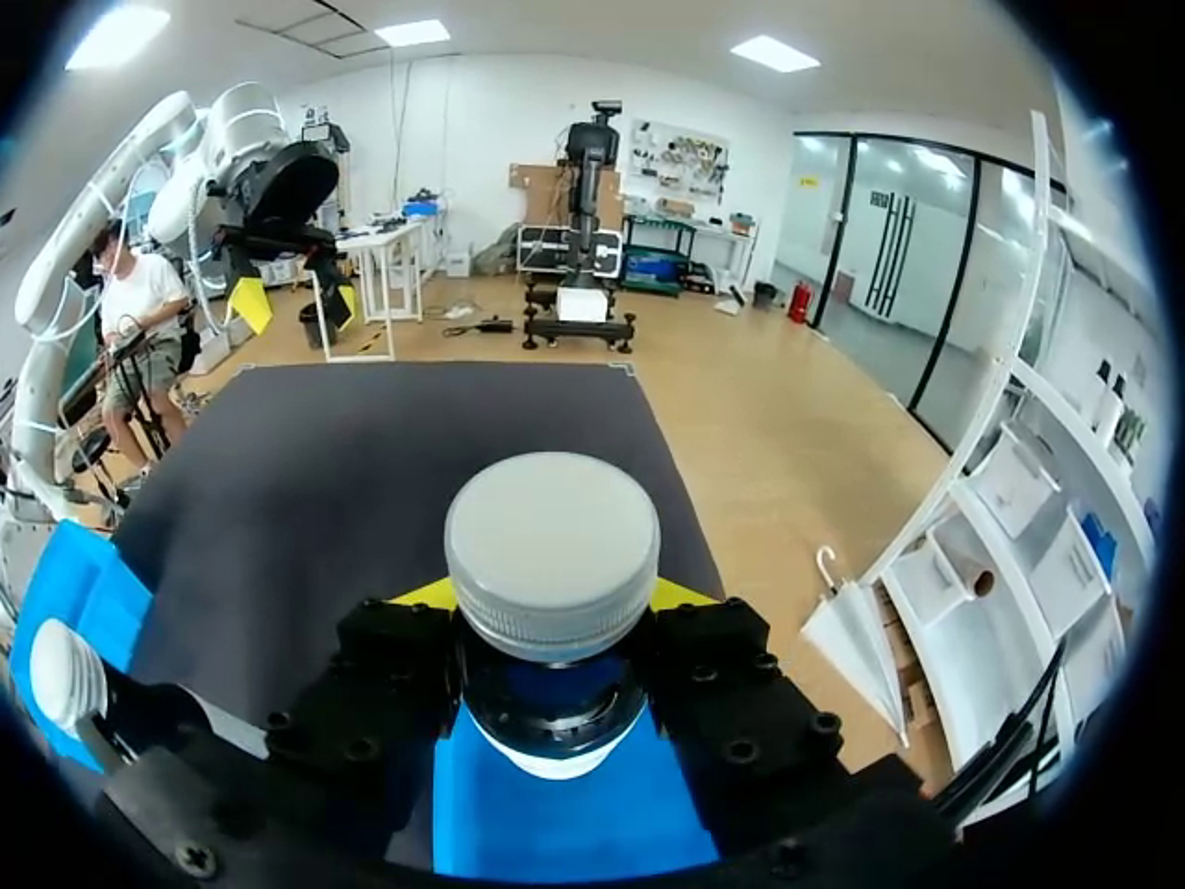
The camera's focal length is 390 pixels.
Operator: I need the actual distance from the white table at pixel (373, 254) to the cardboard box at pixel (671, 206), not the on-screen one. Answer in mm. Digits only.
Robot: 2977
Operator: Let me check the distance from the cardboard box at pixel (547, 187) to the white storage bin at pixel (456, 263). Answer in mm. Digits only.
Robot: 1157
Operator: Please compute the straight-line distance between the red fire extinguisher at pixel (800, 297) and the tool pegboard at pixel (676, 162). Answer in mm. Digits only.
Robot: 1930
